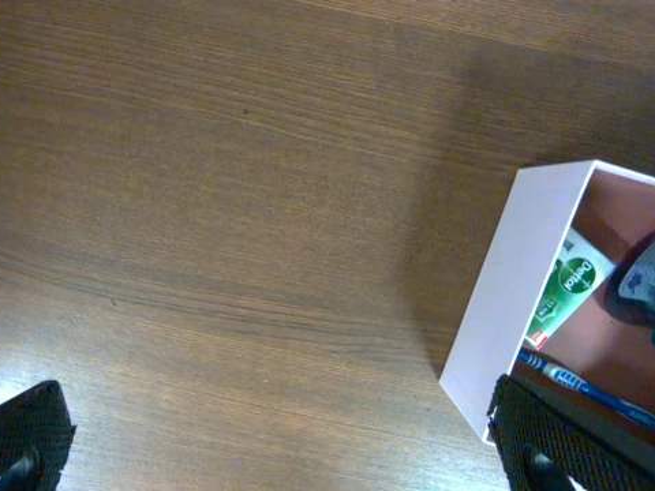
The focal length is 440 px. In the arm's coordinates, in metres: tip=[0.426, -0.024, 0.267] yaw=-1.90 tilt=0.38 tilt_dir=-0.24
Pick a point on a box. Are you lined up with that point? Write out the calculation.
Box: at (614, 202)
Going straight down, the gripper lands at: (298, 261)
Offset right in the picture ~ 0.252 m
Offset up in the picture ~ 0.050 m
Picture right, in the arm's axes = (cos(yaw), sin(yaw)) = (cos(-1.90), sin(-1.90)) = (-0.323, -0.946)
Picture up, in the arm's axes = (-sin(yaw), cos(yaw)) = (0.946, -0.323)
Move = offset right * picture right + offset up * picture up = 0.252 * (-0.323, -0.946) + 0.050 * (0.946, -0.323) = (-0.034, -0.255) m
New position = tip + move = (0.426, -0.024) + (-0.034, -0.255) = (0.392, -0.279) m
Distance to move = sqrt((-0.034)**2 + (-0.255)**2) = 0.257 m
Lined up (within 0.02 m)? 0.257 >= 0.02, so no
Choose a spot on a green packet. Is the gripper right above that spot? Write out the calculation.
Green packet: at (583, 268)
Going straight down, the gripper lands at: (298, 261)
Offset right in the picture ~ 0.216 m
Offset up in the picture ~ 0.000 m
Picture right, in the arm's axes = (cos(yaw), sin(yaw)) = (cos(-1.90), sin(-1.90)) = (-0.323, -0.946)
Picture up, in the arm's axes = (-sin(yaw), cos(yaw)) = (0.946, -0.323)
Move = offset right * picture right + offset up * picture up = 0.216 * (-0.323, -0.946) + 0.000 * (0.946, -0.323) = (-0.070, -0.204) m
New position = tip + move = (0.426, -0.024) + (-0.070, -0.204) = (0.356, -0.228) m
Distance to move = sqrt((-0.070)**2 + (-0.204)**2) = 0.216 m
Lined up (within 0.02 m)? 0.216 >= 0.02, so no
